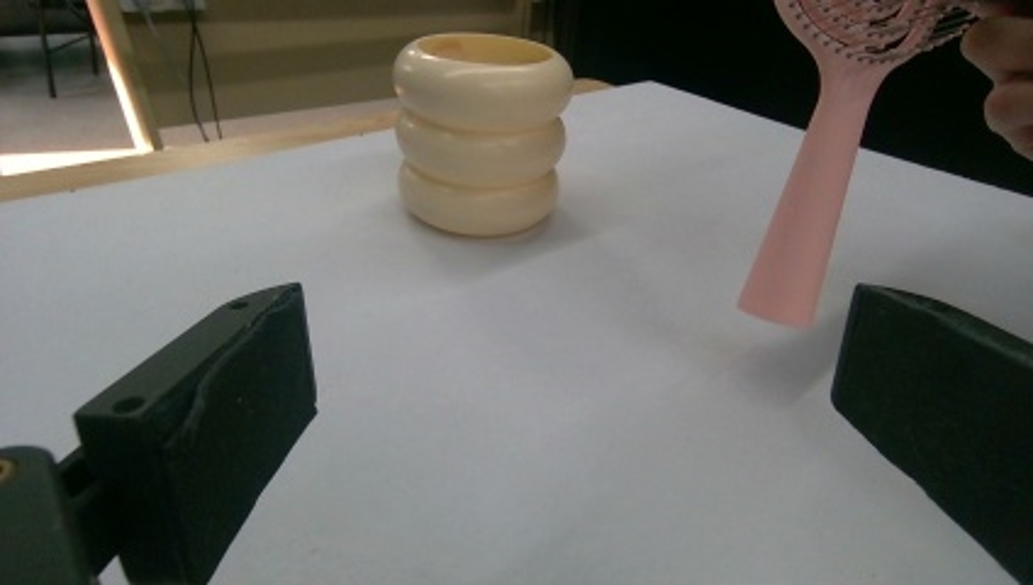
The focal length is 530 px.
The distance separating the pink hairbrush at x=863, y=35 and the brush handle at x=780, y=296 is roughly 0.103 m.
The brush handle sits 0.222 m from the camera.
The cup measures 0.097 m across.
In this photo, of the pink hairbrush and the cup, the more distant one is the cup.
